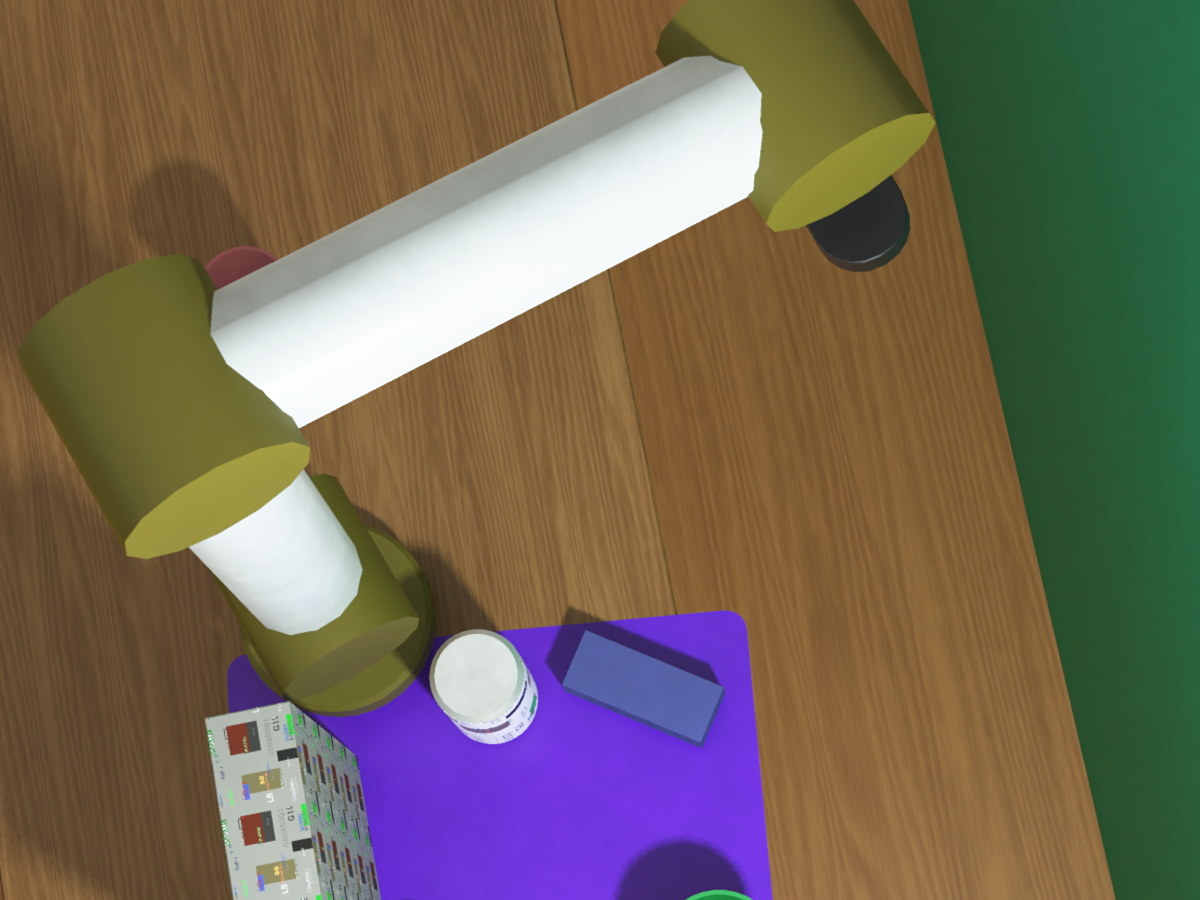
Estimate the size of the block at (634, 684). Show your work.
Actual size ≈ 11.1 cm
Endpoints: (573, 659), (714, 718)
Size in the image = √((714 − 573)² + (718 − 659)²) = 153 px
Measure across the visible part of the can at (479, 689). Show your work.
Actual size ≈ 6.4 cm
Endpoints: (445, 712), (522, 661)
Size in the image = √((522 − 445)² + (712 − 661)²) = 92 px
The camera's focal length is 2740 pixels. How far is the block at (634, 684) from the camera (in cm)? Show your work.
Distance = focal length × actual size / size in the image = 2740 × 11.1 / 153 = 198.8 cm
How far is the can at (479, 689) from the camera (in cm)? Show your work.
Distance = focal length × actual size / size in the image = 2740 × 6.4 / 92 = 190.6 cm
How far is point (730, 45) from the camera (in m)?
1.473
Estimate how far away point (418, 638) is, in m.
2.001
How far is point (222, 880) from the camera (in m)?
2.005
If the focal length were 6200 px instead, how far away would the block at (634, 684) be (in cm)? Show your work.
Distance = focal length × actual size / size in the image = 6200 × 11.1 / 153 = 449.8 cm
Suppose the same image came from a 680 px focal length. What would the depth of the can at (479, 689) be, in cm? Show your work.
Distance = focal length × actual size / size in the image = 680 × 6.4 / 92 = 47.3 cm
